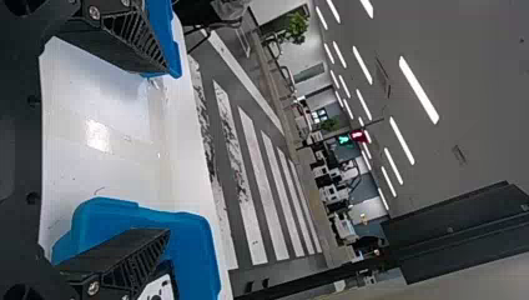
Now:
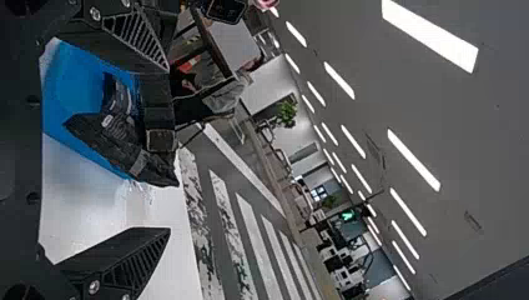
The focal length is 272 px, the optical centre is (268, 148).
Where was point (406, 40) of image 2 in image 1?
out of view
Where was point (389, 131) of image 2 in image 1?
[402, 60]
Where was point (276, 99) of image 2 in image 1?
[287, 9]
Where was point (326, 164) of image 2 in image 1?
[331, 87]
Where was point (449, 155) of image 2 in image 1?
[456, 89]
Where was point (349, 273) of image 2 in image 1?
[337, 190]
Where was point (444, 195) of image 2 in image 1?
[441, 128]
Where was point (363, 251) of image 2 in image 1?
[353, 173]
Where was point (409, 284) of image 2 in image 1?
[389, 204]
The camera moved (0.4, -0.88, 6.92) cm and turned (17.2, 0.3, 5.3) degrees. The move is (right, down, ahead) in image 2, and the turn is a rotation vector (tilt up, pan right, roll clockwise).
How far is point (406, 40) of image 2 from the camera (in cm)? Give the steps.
Same point in image 1: out of view, so can't triangulate
Estimated depth ≈ 300.1 cm
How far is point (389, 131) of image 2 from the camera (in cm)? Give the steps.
Same point in image 1: (402, 60)
Lens distortion: small
Corrected for the turn = (402, 60) rotated by (-17.2, -0.3, -5.3) degrees = (388, 133)
Shift in y = 133 − 131 = 2 px, too small to triangulate
Estimated depth ≈ 459.1 cm
